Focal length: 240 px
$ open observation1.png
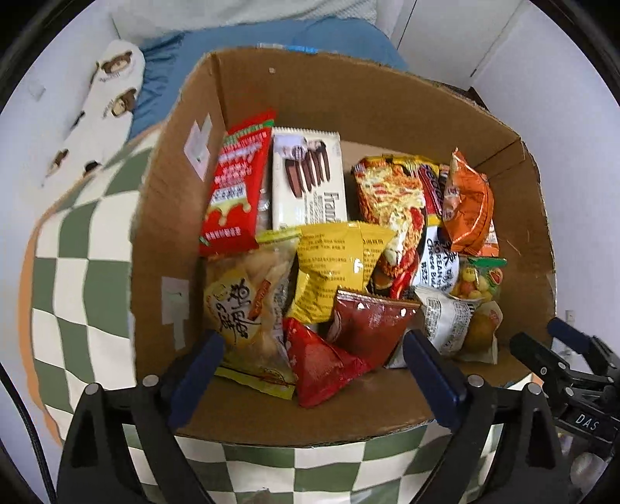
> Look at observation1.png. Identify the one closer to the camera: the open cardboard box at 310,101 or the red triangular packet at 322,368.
The red triangular packet
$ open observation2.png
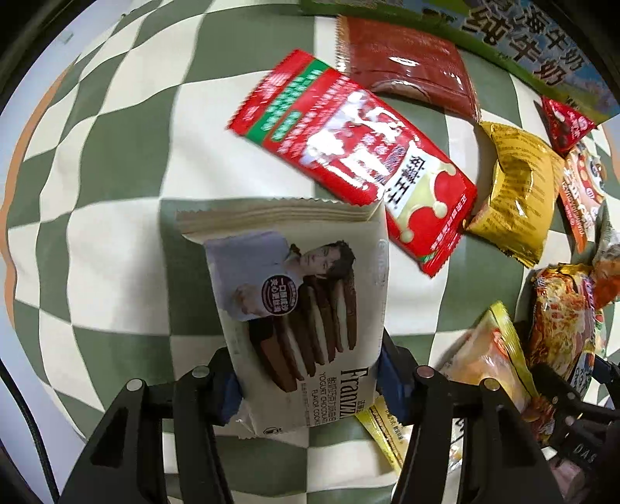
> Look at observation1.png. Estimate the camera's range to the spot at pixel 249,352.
140 mm
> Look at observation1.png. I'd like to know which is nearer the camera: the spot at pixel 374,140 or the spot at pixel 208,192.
The spot at pixel 208,192
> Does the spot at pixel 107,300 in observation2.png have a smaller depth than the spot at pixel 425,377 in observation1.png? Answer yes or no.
No
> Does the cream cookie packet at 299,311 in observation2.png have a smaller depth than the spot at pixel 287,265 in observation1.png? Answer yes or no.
Yes
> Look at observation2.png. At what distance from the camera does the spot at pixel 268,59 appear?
98 mm
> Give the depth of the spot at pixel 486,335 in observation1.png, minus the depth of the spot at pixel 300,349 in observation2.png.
70 mm
